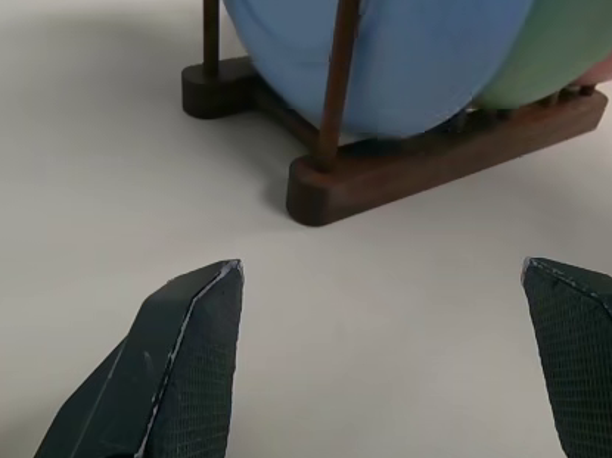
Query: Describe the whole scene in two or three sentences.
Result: A dark brown wooden rack stands on a plain pale surface, holding upright round pieces that look like plates in blue, green and a reddish pink. Two dark gripper fingers with textured inner faces reach in from the lower left and lower right. The space between the fingers is empty.
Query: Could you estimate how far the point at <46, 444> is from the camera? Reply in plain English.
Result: By my estimate, the point at <46, 444> is 62 mm from the camera.
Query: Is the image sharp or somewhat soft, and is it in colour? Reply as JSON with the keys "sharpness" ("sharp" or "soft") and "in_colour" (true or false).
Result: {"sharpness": "soft", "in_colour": true}
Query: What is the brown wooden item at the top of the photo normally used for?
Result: It is normally used to hold plates or dishes upright for drying or storage.
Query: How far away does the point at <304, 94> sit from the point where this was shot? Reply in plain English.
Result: In this image, the depth of the point at <304, 94> is roughly 238 mm.
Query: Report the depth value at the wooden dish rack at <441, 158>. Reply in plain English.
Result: Along the camera's viewing axis, the wooden dish rack at <441, 158> is 251 mm out.
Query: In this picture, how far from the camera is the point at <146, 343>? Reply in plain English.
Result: Measured from the camera, the point at <146, 343> is 70 mm away.
